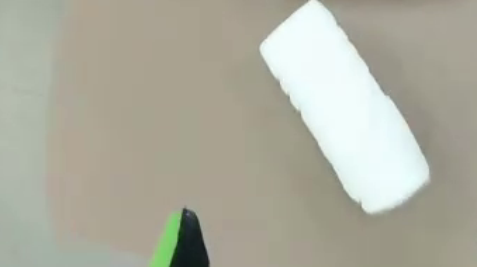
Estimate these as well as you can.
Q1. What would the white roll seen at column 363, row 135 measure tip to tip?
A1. 21.2cm

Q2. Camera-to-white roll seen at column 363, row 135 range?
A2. 48.3cm

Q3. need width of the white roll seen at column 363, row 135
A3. 7.9cm

